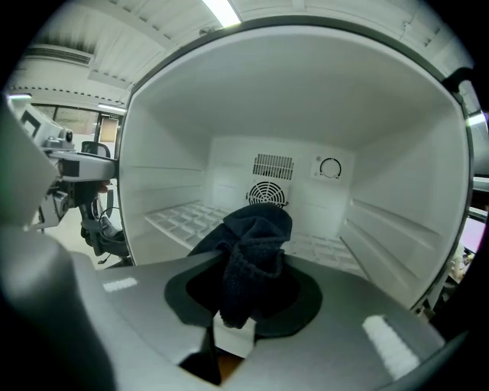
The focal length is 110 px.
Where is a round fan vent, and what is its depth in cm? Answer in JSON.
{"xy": [268, 196], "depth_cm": 24.5}
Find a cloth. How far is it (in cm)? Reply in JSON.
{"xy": [256, 245], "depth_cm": 9.6}
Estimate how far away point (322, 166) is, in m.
0.210
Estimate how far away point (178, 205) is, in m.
0.239
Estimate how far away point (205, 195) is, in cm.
31.2
